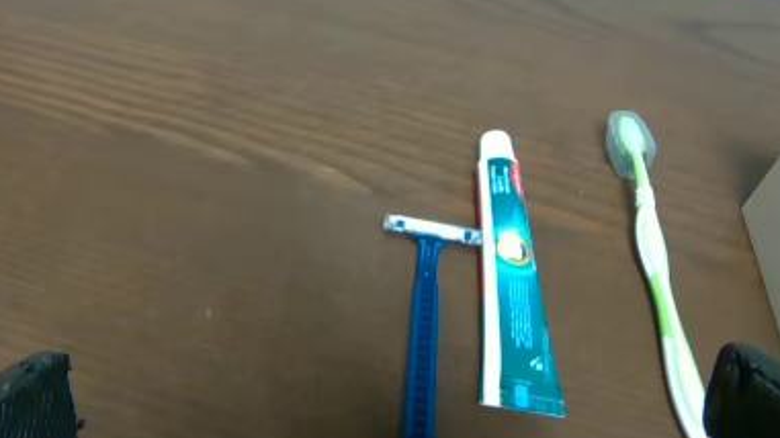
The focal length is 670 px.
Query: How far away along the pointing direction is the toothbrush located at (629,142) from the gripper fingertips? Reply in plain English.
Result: Something like 25.2 centimeters.
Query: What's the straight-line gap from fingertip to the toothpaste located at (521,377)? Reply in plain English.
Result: The gap is 17.8 centimeters.
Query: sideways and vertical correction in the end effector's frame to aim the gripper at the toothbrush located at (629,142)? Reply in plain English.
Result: It's 13.5 centimeters to the right and 8.0 centimeters down.
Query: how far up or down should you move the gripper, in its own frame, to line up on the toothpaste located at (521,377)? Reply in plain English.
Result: The up/down offset of the toothpaste located at (521,377) from the tool axis, in the tool frame, is 11.9 centimeters down.
